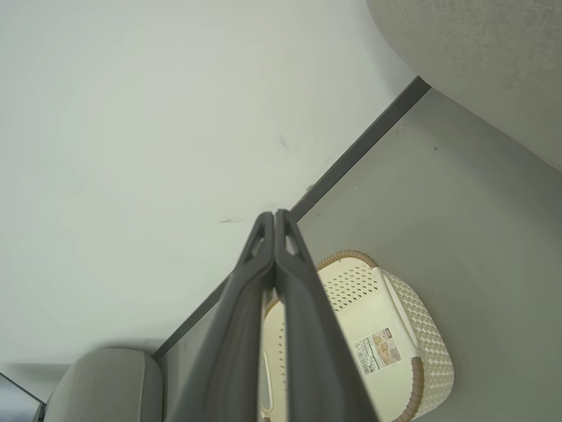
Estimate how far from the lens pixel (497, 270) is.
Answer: 41.3 cm
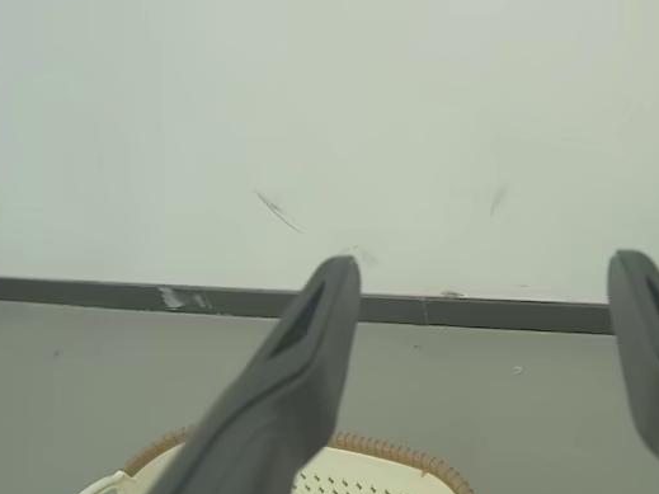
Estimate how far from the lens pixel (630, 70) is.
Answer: 47.7 cm
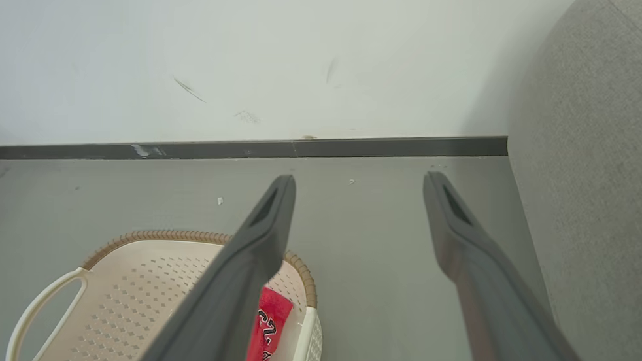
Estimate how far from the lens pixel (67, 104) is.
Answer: 64.8 cm
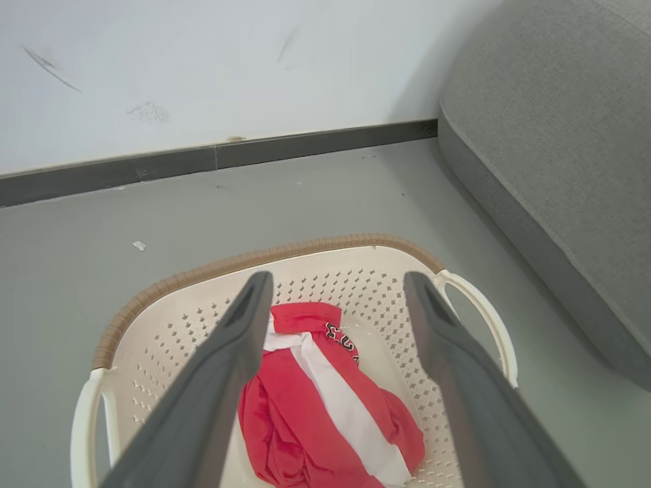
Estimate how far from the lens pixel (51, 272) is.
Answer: 39.3 cm
